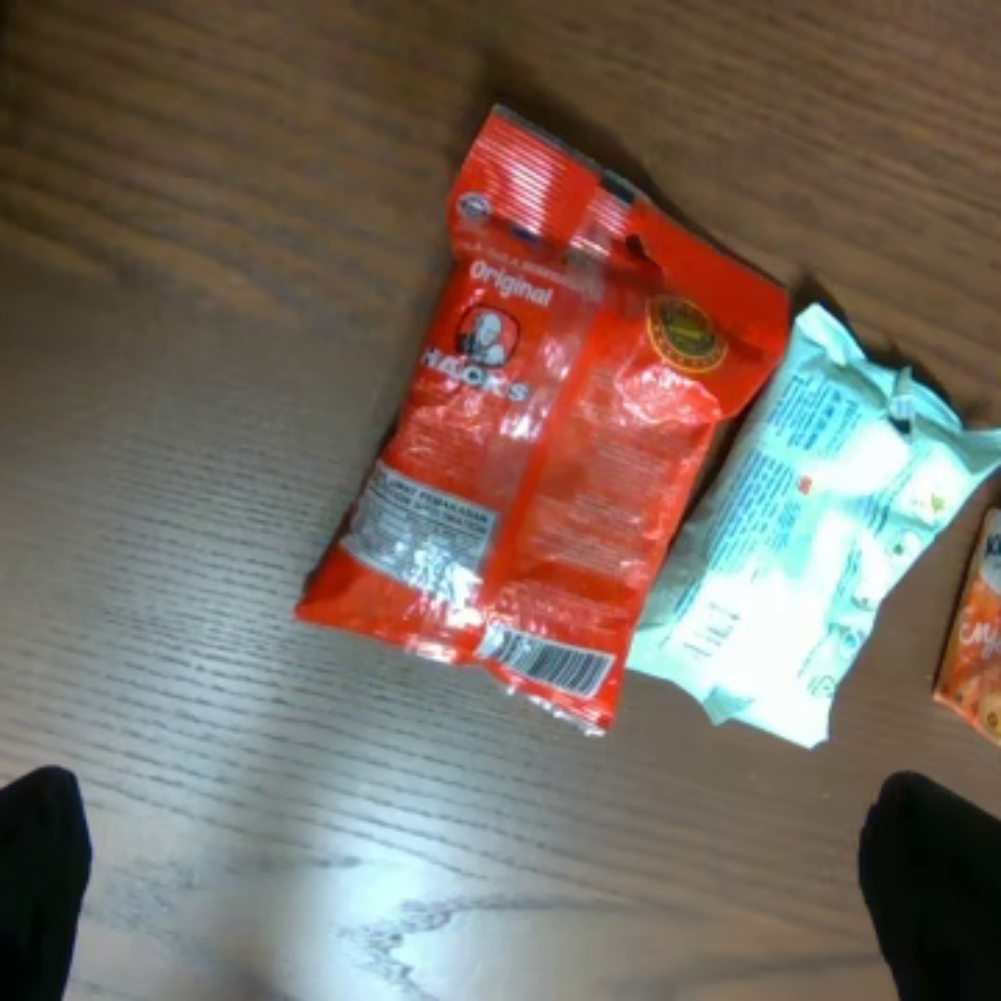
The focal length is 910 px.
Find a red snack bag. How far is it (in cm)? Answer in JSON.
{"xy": [607, 335], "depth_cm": 26.0}
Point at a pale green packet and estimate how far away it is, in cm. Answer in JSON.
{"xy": [855, 471], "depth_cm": 28.3}
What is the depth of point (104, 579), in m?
0.300
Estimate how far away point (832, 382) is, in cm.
28.1
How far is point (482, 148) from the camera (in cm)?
25.4
